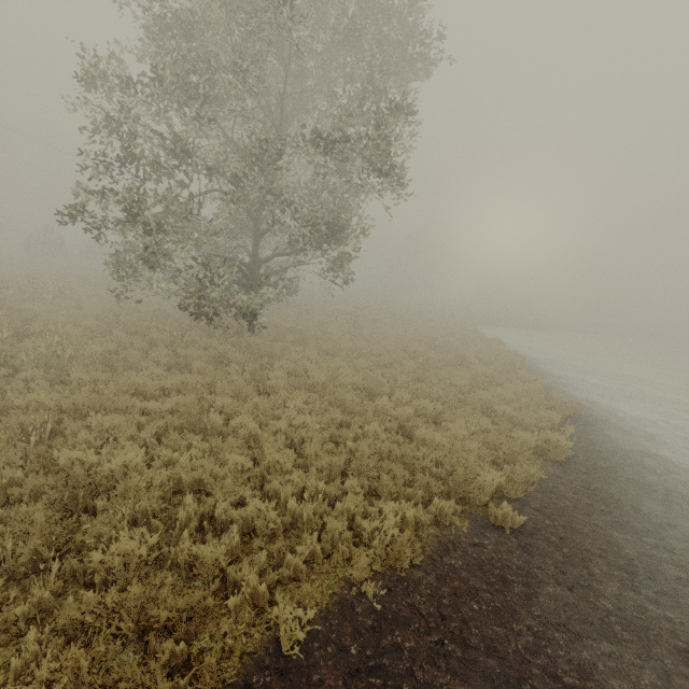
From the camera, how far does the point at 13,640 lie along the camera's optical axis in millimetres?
3332

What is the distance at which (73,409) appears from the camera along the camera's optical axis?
6969 millimetres

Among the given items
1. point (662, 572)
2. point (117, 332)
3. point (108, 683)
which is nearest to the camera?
point (108, 683)

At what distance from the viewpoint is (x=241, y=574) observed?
4.07 meters

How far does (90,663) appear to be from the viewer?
10.6ft

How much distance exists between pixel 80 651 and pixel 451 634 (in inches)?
148

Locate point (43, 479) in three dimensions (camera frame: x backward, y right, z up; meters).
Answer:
(-4.73, -4.13, -1.86)

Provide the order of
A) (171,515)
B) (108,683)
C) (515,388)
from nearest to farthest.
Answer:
(108,683)
(171,515)
(515,388)

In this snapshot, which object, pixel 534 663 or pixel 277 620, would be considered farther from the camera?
pixel 534 663

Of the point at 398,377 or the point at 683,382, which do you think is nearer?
the point at 398,377

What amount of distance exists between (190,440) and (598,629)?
6966 mm

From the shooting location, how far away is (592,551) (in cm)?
580

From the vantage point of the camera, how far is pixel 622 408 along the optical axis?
14820 mm

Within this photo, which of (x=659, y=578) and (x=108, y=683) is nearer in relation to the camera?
(x=108, y=683)

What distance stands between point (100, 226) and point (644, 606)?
1442cm

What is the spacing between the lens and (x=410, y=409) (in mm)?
9242

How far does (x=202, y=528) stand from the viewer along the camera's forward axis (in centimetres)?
500

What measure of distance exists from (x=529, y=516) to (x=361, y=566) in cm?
389

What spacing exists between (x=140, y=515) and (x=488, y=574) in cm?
499

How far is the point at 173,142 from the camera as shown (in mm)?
9523

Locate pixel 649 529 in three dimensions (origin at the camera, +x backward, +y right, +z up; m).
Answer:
(-6.67, 5.91, -3.58)
